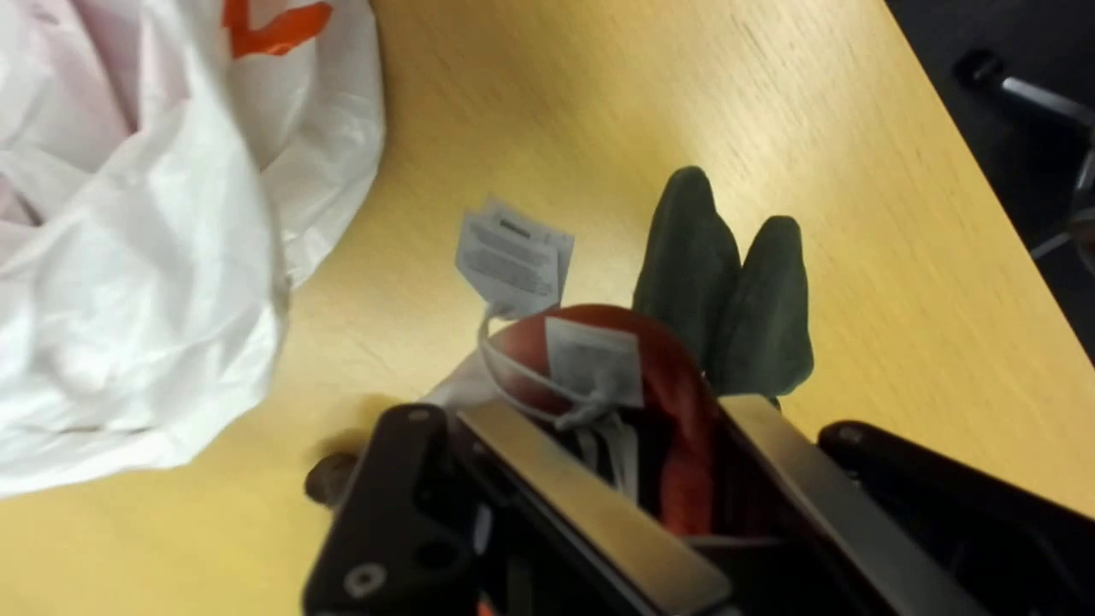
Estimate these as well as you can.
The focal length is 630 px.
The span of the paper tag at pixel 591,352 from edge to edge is 14 mm.
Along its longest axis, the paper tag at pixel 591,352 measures 19 mm.
